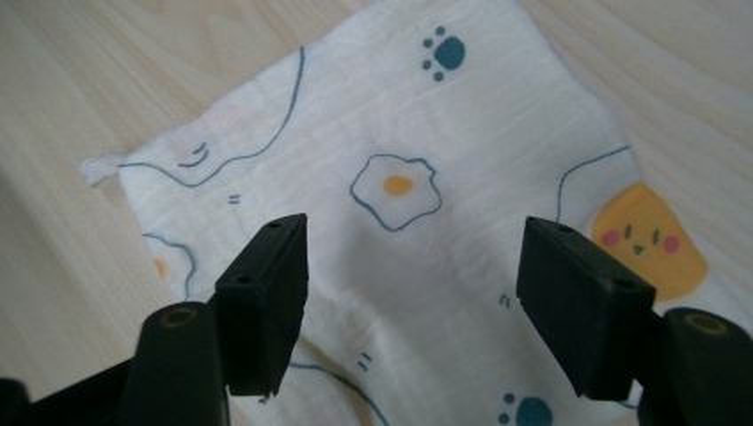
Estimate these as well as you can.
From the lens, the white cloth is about 125 mm away.
